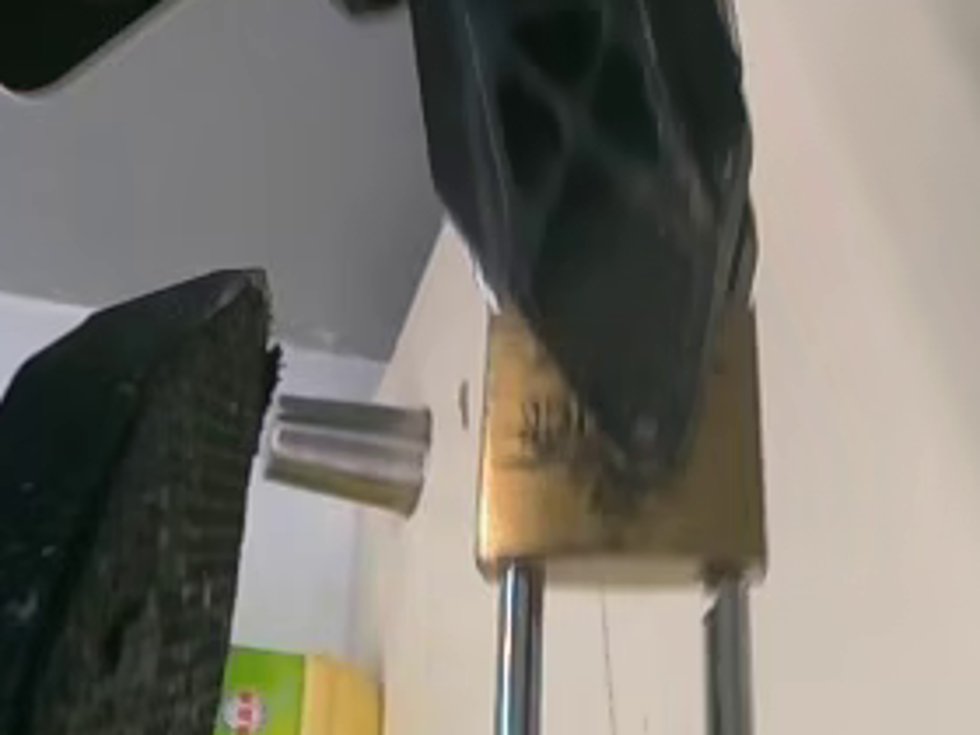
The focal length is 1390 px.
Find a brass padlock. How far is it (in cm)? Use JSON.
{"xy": [551, 519], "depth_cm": 11.3}
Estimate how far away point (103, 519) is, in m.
0.067
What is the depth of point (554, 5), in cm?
11.6
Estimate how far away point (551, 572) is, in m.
0.116
